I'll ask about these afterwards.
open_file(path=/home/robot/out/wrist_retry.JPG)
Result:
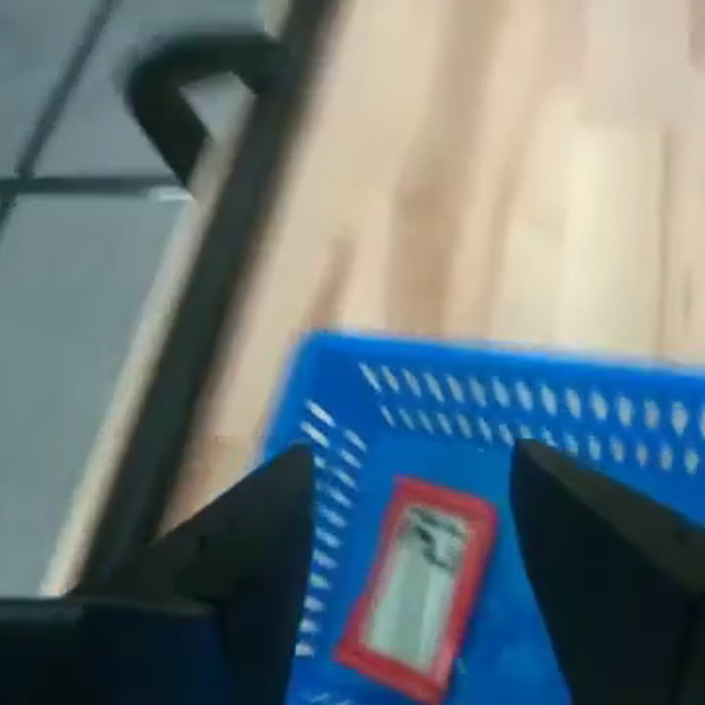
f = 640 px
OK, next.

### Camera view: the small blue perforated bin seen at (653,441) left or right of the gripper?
Right

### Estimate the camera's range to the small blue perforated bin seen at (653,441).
About 193 millimetres

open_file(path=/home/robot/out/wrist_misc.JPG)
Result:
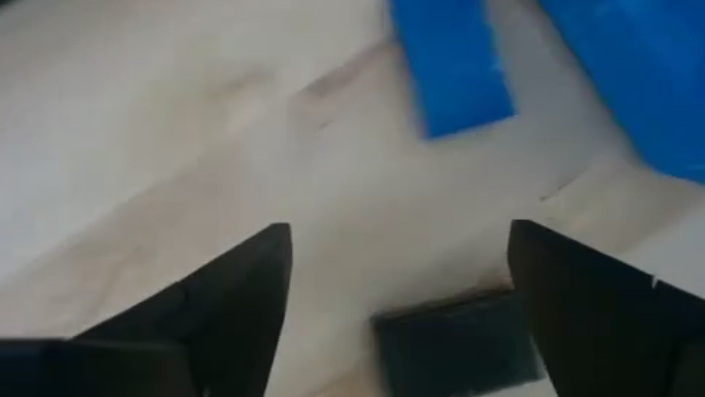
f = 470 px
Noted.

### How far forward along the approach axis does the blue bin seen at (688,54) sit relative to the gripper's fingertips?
About 103 millimetres

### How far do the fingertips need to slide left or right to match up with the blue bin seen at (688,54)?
Right 125 millimetres

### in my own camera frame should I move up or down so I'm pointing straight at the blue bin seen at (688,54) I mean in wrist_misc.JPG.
Up

